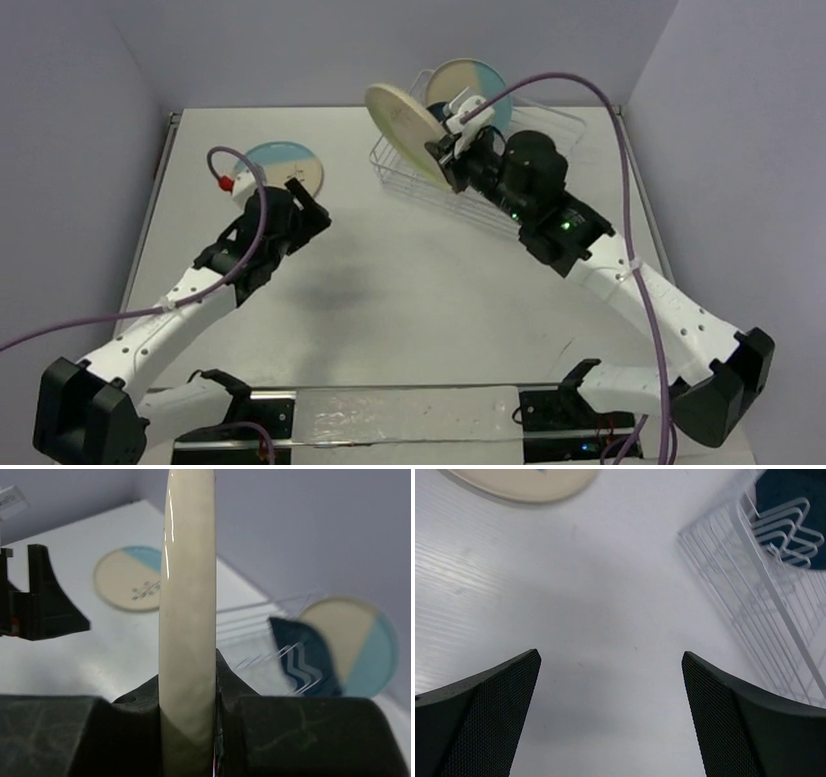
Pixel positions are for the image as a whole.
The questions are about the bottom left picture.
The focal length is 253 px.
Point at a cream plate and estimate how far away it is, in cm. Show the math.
Pixel: (187, 597)
Endpoints: (159, 622), (215, 623)
Apparent span = √((215 - 159)² + (623 - 622)²) = 56 px
Physical span ≈ 1.6 cm
Distance from the camera = focal length · physical span / apparent span = 253 · 1.6 / 56 = 7.2 cm
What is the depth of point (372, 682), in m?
0.446
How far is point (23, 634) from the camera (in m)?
0.267
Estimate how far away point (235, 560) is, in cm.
68.0
